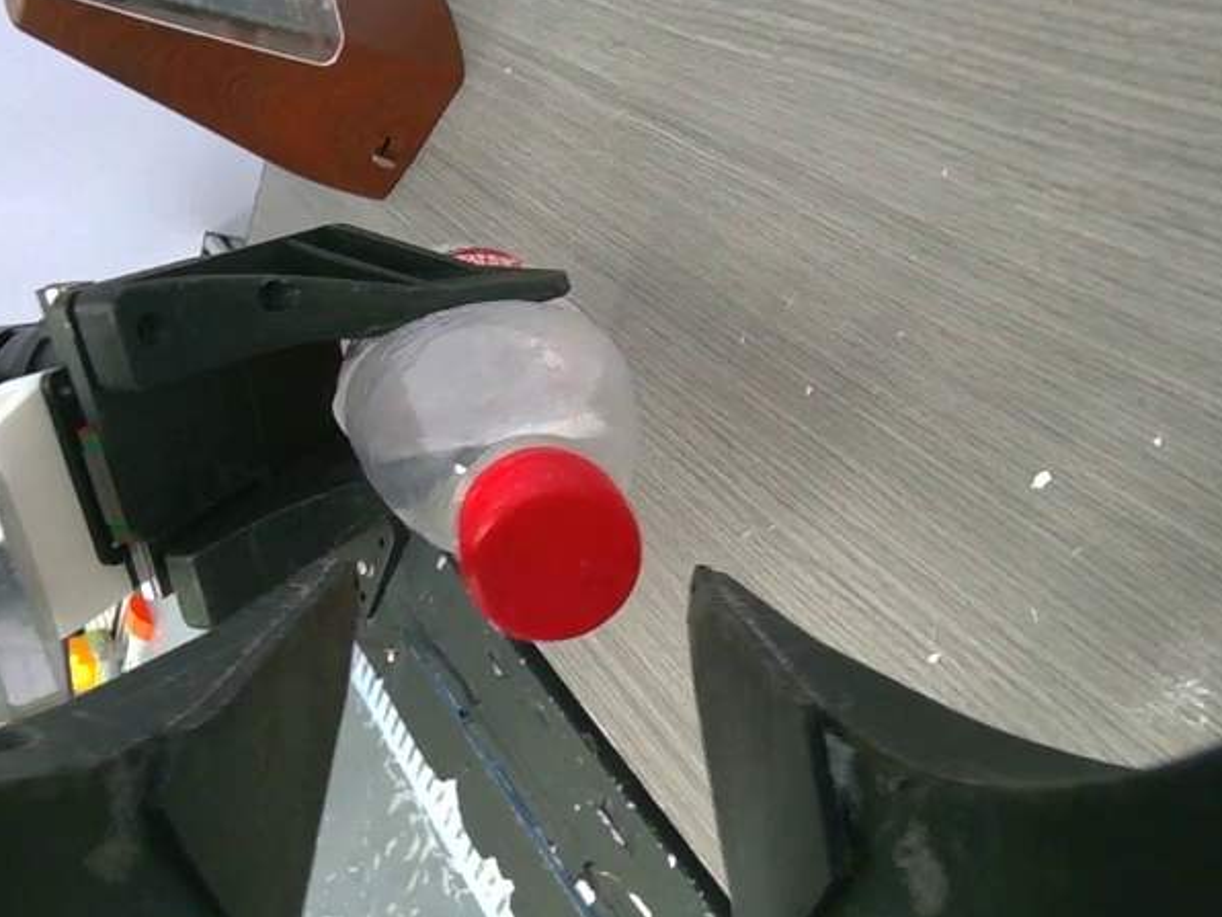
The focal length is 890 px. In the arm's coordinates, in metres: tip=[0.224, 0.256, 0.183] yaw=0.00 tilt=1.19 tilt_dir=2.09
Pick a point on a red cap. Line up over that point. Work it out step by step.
Red cap: at (548, 544)
Spot straight below the gripper: (518, 579)
Error right in the picture: about 0.004 m
Error up in the picture: about 0.005 m
Picture right, in the arm's axes = (cos(yaw), sin(yaw)) = (cos(0.00), sin(0.00)) = (1.000, 0.000)
Picture up, in the arm's axes = (-sin(yaw), cos(yaw)) = (0.000, 1.000)
Move = error right * picture right + error up * picture up = 0.004 * (1.000, 0.000) + 0.005 * (0.000, 1.000) = (0.004, 0.005) m
New position = tip + move = (0.224, 0.256) + (0.004, 0.005) = (0.228, 0.261) m
Length of the move = sqrt(0.004^2 + 0.005^2) = 0.006 m
Lined up before moving (within 0.02 m)? 0.006 < 0.02, so yes
